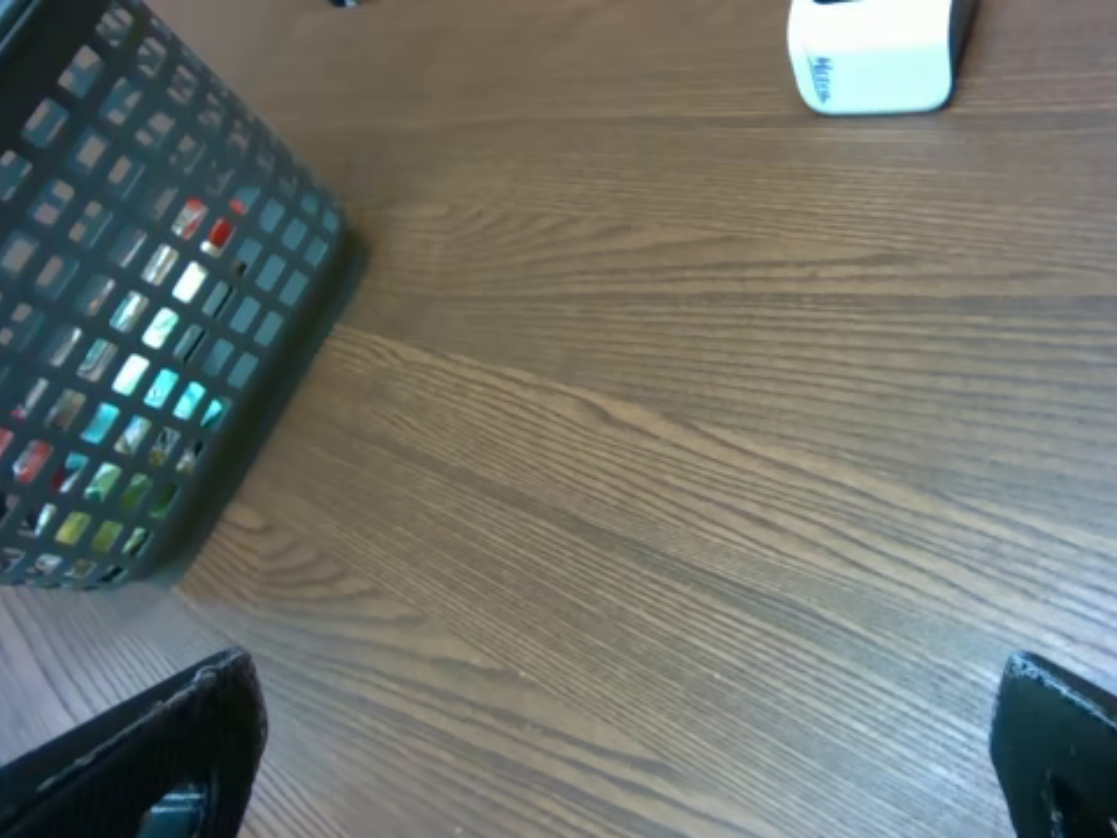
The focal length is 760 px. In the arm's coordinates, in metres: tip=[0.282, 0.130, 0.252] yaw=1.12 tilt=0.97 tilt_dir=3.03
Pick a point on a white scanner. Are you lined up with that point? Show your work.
White scanner: pixel (876, 47)
Going straight down, the gripper lands at: (909, 761)
Gap right in the picture ≈ 0.043 m, after correcting for the viewing angle (in raw pixels, the point is left of the landing spot)
Gap up in the picture ≈ 0.349 m
Picture right, in the arm's axes = (cos(yaw), sin(yaw)) = (cos(1.12), sin(1.12)) = (0.436, 0.900)
Picture up, in the arm's axes = (-sin(yaw), cos(yaw)) = (-0.900, 0.436)
Move = gap right · picture right + gap up · picture up = 0.043 · (0.436, 0.900) + 0.349 · (-0.900, 0.436) = (-0.295, 0.191) m
New position = tip + move = (0.282, 0.130) + (-0.295, 0.191) = (-0.013, 0.321) m
Distance to move = √((-0.295)² + 0.191²) = 0.351 m
Lined up (within 0.02 m)? 0.351 ≥ 0.02, so no
